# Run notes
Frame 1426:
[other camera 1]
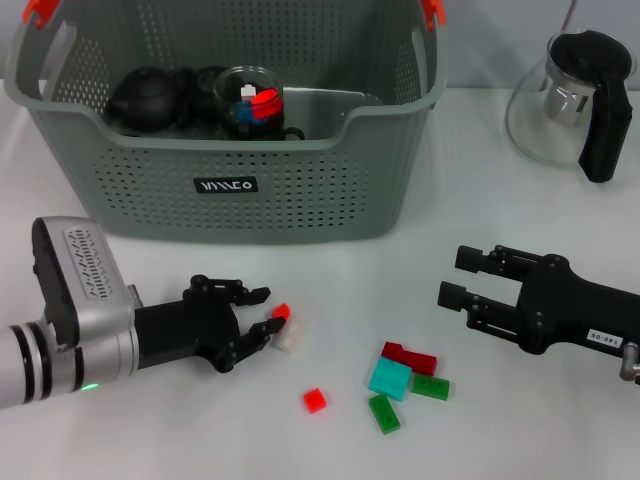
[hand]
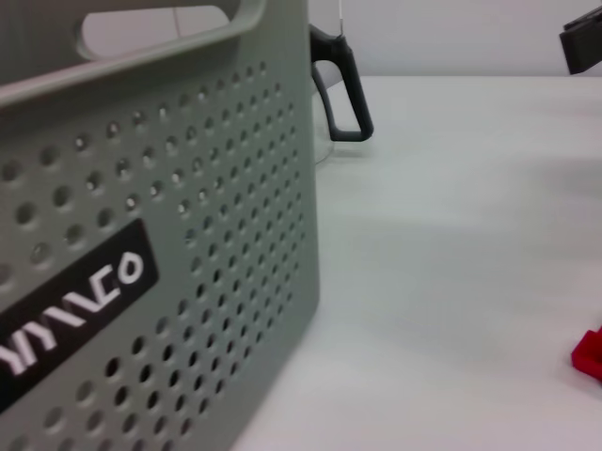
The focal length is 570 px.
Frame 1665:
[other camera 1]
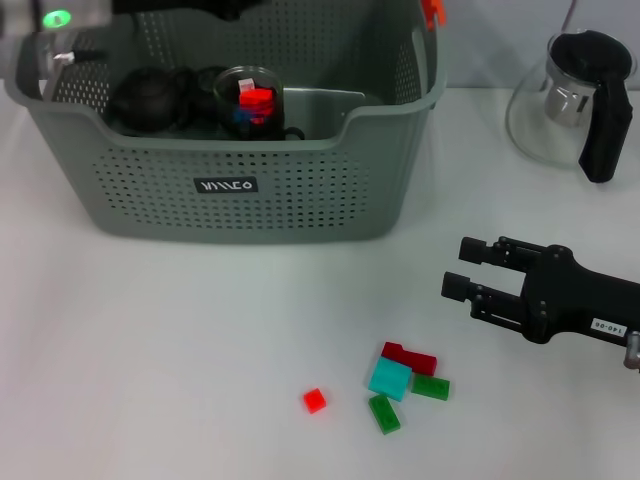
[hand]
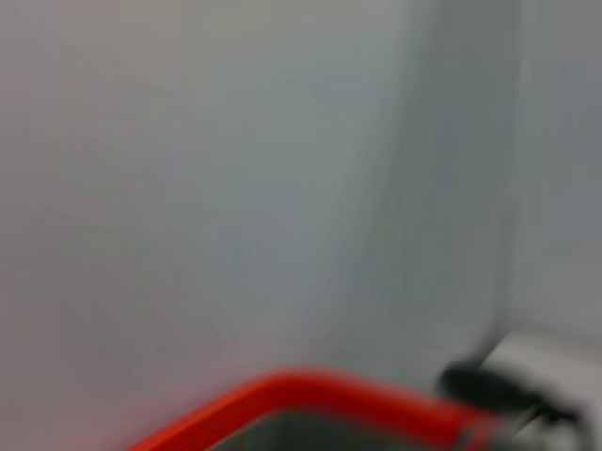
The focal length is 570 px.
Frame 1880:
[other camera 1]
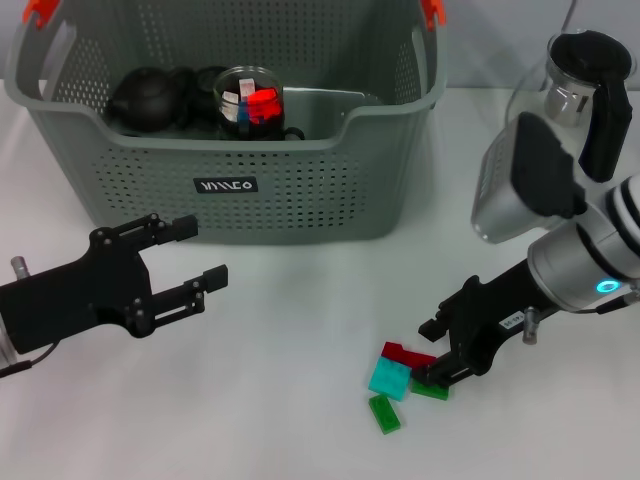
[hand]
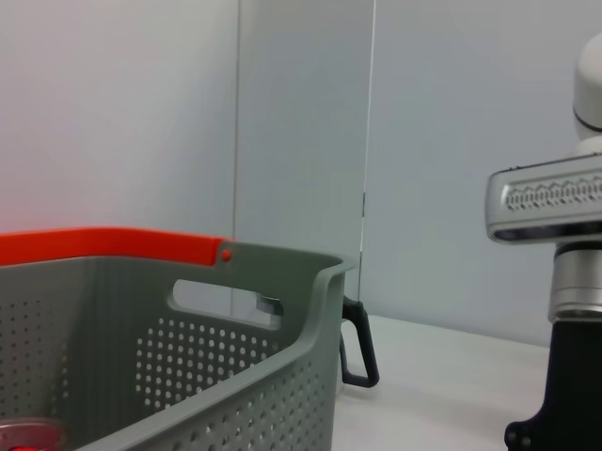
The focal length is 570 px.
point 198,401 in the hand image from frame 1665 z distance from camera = 36.3 centimeters
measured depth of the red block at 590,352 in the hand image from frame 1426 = 25.1 centimeters
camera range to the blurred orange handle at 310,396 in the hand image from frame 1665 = 39.8 centimeters
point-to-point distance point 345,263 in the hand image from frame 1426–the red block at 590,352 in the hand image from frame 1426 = 15.0 centimeters
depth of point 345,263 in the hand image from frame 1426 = 36.2 centimeters
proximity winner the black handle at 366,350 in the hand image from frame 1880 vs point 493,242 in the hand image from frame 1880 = the black handle at 366,350 in the hand image from frame 1880
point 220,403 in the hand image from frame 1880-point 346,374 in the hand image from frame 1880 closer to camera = point 220,403 in the hand image from frame 1880
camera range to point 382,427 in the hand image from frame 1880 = 56.7 centimeters
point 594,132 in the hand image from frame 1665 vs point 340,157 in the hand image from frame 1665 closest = point 340,157 in the hand image from frame 1665
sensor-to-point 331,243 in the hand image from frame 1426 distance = 38.7 centimeters
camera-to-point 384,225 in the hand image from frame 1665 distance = 52.7 centimeters
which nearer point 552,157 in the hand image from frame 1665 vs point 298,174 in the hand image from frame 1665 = point 298,174 in the hand image from frame 1665
